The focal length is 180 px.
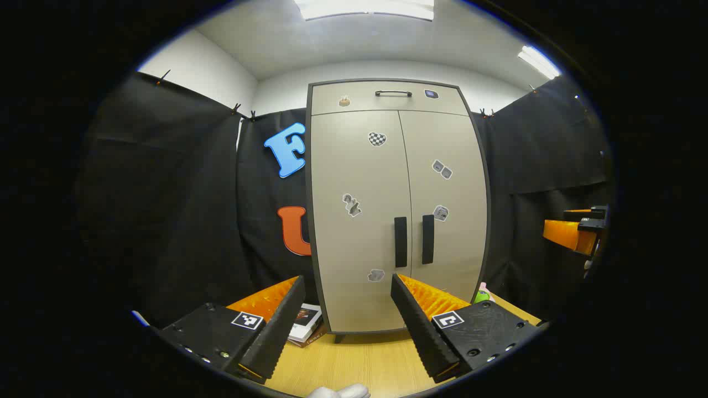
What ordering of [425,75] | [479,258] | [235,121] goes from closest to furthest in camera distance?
[479,258]
[235,121]
[425,75]

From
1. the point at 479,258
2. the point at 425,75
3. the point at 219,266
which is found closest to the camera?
the point at 479,258

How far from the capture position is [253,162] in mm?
893

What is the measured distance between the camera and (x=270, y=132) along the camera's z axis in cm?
91.9

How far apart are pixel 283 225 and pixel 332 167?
60.7cm

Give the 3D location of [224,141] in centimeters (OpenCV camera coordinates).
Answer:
(-71.2, -38.1, 74.4)

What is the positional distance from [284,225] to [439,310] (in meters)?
0.919

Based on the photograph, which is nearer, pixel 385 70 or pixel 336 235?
pixel 336 235

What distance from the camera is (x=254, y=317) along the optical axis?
69mm

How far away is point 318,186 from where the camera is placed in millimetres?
441

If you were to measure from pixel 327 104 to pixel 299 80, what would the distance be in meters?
1.410

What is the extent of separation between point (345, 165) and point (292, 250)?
0.682m

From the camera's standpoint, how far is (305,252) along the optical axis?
0.895 metres

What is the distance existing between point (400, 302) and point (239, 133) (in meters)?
1.209

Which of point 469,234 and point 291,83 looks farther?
point 291,83

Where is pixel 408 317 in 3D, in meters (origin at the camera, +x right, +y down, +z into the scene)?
(0.039, 0.090, 0.093)

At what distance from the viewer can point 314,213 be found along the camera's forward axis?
44.1 centimetres

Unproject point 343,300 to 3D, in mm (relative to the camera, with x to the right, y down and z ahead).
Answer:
(-24, 327, 445)

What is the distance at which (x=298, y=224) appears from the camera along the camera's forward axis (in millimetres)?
898

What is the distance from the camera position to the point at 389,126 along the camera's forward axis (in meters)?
0.443

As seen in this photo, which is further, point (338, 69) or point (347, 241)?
point (338, 69)

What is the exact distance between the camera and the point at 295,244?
0.894m

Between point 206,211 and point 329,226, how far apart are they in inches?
26.66
